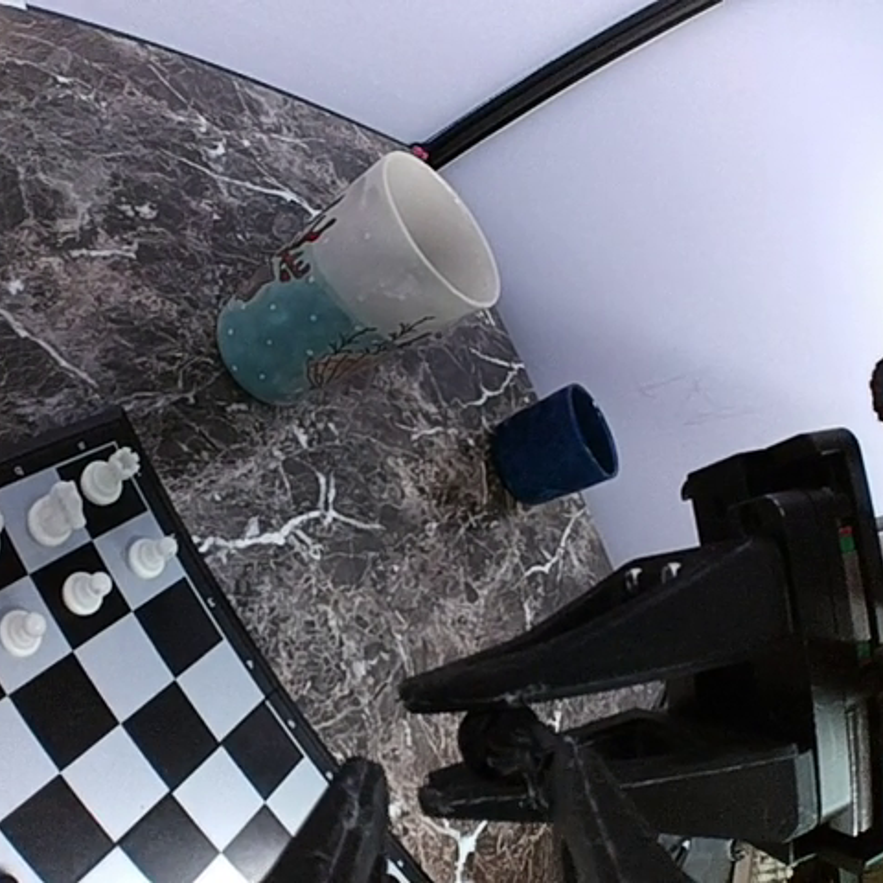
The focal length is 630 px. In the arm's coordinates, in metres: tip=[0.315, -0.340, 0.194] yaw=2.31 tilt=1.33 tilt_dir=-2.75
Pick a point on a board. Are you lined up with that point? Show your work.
Board: pixel (138, 753)
Going straight down, the gripper lands at: (472, 779)
Gap right in the picture ≈ 0.018 m (measured in the arm's xy plane; from this camera angle, the point appears left of the landing spot)
Gap up in the picture ≈ 0.023 m
Picture right, in the arm's axes = (cos(yaw), sin(yaw)) = (cos(2.31), sin(2.31)) = (-0.674, 0.739)
Picture up, in the arm's axes = (-sin(yaw), cos(yaw)) = (-0.739, -0.674)
Move = gap right × picture right + gap up × picture up = 0.018 × (-0.674, 0.739) + 0.023 × (-0.739, -0.674) = (-0.029, -0.002) m
New position = tip + move = (0.315, -0.340) + (-0.029, -0.002) = (0.286, -0.342) m
Distance to move = √((-0.029)² + (-0.002)²) = 0.029 m
Lined up (within 0.02 m)? 0.029 ≥ 0.02, so no
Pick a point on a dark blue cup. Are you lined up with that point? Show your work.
Dark blue cup: pixel (552, 449)
Going straight down, the gripper lands at: (472, 779)
Gap right in the picture ≈ 0.276 m
Gap up in the picture ≈ 0.324 m
Picture right, in the arm's axes = (cos(yaw), sin(yaw)) = (cos(2.31), sin(2.31)) = (-0.674, 0.739)
Picture up, in the arm's axes = (-sin(yaw), cos(yaw)) = (-0.739, -0.674)
Move = gap right × picture right + gap up × picture up = 0.276 × (-0.674, 0.739) + 0.324 × (-0.739, -0.674) = (-0.425, -0.014) m
New position = tip + move = (0.315, -0.340) + (-0.425, -0.014) = (-0.110, -0.354) m
Distance to move = √((-0.425)² + (-0.014)²) = 0.425 m
Lined up (within 0.02 m)? 0.425 ≥ 0.02, so no
